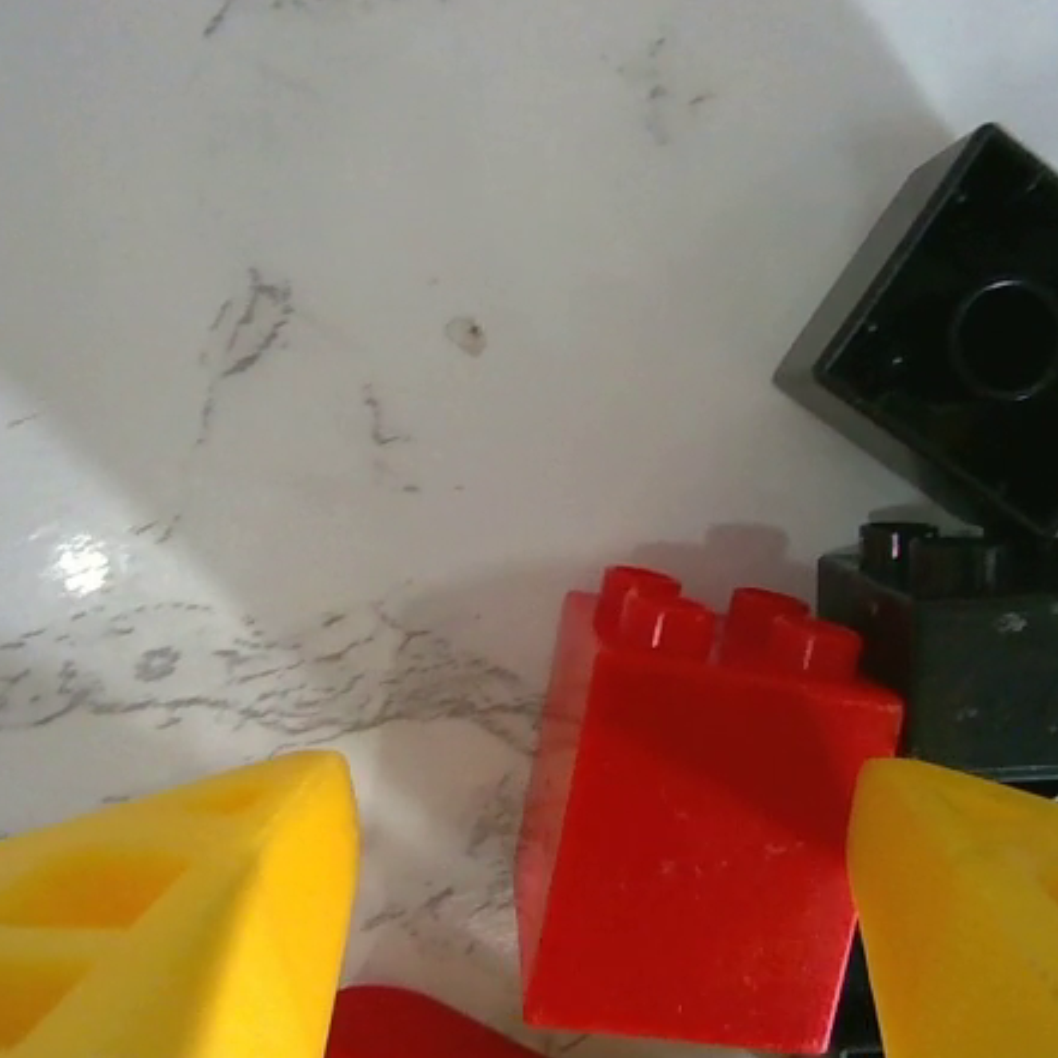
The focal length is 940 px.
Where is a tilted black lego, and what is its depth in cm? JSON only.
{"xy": [1004, 339], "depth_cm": 9.8}
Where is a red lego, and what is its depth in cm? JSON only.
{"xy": [696, 840], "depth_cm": 9.2}
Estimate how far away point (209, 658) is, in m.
0.119
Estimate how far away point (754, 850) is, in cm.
9.3
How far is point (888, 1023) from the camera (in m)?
0.086
